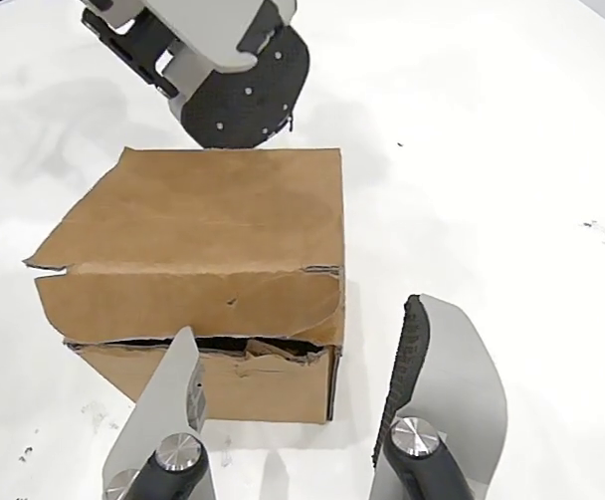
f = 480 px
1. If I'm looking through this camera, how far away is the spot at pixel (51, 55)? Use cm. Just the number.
36.8
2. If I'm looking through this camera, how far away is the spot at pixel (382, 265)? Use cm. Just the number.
25.2
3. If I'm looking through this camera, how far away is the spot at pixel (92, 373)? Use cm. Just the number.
22.6
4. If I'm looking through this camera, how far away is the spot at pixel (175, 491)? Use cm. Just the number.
7.8
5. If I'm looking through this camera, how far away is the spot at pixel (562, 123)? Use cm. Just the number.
30.4
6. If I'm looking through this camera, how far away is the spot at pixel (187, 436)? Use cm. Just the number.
8.8
